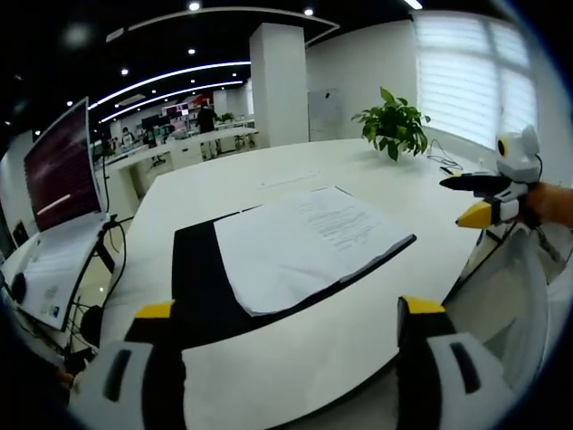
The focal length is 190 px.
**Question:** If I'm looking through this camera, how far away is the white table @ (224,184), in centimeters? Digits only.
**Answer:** 67.8

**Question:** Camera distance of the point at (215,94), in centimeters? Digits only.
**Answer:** 587.1

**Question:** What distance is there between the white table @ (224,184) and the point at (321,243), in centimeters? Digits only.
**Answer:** 47.0

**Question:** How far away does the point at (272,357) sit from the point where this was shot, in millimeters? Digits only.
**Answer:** 187

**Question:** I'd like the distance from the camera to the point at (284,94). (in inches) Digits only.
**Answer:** 99.4

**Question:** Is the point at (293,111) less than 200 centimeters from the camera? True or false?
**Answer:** false

